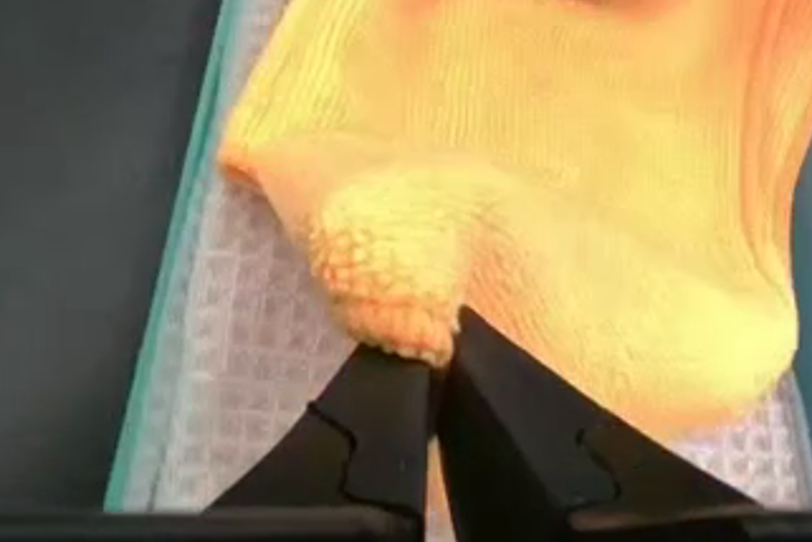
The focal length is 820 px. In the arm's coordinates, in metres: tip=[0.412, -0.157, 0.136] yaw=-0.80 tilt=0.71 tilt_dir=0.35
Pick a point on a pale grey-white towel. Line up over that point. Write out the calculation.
Pale grey-white towel: at (239, 350)
Going straight down, the gripper lands at: (258, 397)
Offset right in the picture ≈ -0.006 m
Offset up in the picture ≈ 0.011 m
Picture right, in the arm's axes = (cos(yaw), sin(yaw)) = (cos(-0.80), sin(-0.80)) = (0.697, -0.717)
Picture up, in the arm's axes = (-sin(yaw), cos(yaw)) = (0.717, 0.697)
Move = offset right × picture right + offset up × picture up = -0.006 × (0.697, -0.717) + 0.011 × (0.717, 0.697) = (0.004, 0.012) m
Target = tip + move = (0.412, -0.157) + (0.004, 0.012) = (0.416, -0.145) m
Length of the move = √(0.004² + 0.012²) = 0.013 m
Lined up to begin with (within 0.02 m)? 0.013 < 0.02, so yes
